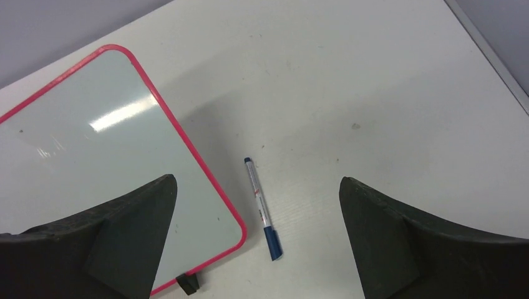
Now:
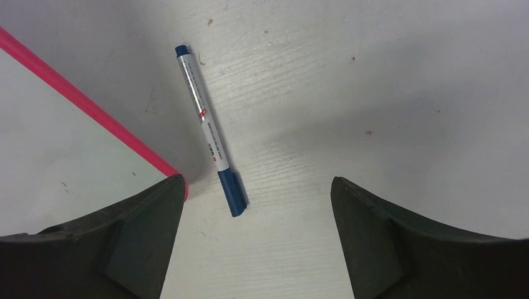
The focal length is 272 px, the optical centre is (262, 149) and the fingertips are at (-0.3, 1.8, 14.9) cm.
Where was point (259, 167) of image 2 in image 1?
[289, 225]
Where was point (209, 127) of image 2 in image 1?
[260, 199]
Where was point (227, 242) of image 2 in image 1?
[267, 288]
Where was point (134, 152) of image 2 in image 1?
[223, 202]
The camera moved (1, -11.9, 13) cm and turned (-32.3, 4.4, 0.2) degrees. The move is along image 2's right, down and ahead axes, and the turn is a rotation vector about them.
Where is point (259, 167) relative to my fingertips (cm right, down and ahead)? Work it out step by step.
In image 1: (289, 225)
Lens distortion: small
Corrected for the turn = (289, 225) rotated by (32.3, -4.4, -0.2) degrees = (268, 67)
Parallax in y = 67 - 167 = -100 px
Pixels from centre = 67 - 149 = -82 px
Depth = (focal length · move down - pixels from centre · move ahead) / parallax = (272 · (-11.9) - (-82) · 13) / (-100) = (-3236.8 - (-1066)) / (-100) = -2170.8 / (-100) = 21.7 cm
Right of the camera = (x - centre x) · depth / focal length = (259 - 262) · 21.7 / 272 = -0.2 cm
Down from the camera = (y - centre y) · depth / focal length = (167 - 149) · 21.7 / 272 = 1.4 cm
From the fingertips = (right, down, depth) - fingertips = (-0.2, 1.4, 21.7) - (-0.3, 1.8, 14.9) = (0.1, -0.4, 6.8) cm
Would the fingertips close on that exact spot? no
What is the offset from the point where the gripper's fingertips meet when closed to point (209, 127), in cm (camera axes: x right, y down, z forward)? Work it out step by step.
In image 1: (260, 199)
Lens distortion: small
Corrected for the turn = (260, 199) rotated by (32.3, -4.4, -0.2) degrees = (238, 40)
Parallax in y = 40 - 127 = -87 px
Pixels from centre = 40 - 149 = -109 px
Depth = (focal length · move down - pixels from centre · move ahead) / parallax = (272 · (-11.9) - (-109) · 13) / (-87) = (-3236.8 - (-1417)) / (-87) = -1819.8 / (-87) = 20.9 cm
Right of the camera = (x - centre x) · depth / focal length = (209 - 262) · 20.9 / 272 = -4.1 cm
Down from the camera = (y - centre y) · depth / focal length = (127 - 149) · 20.9 / 272 = -1.7 cm
From the fingertips = (right, down, depth) - fingertips = (-4.1, -1.7, 20.9) - (-0.3, 1.8, 14.9) = (-3.8, -3.5, 6.0) cm
Would the fingertips close on that exact spot? no
